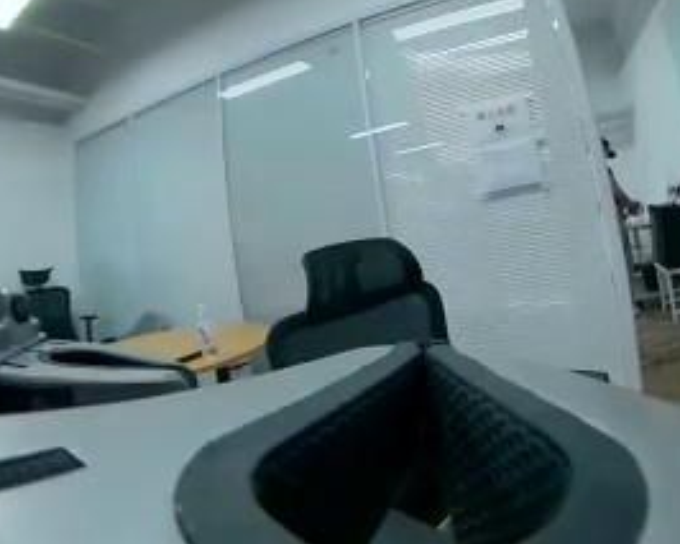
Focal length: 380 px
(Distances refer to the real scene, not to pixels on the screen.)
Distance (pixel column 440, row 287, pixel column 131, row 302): 8.6 feet
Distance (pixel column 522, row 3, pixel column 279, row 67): 5.0 feet
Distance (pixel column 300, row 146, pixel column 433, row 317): 4.9 feet
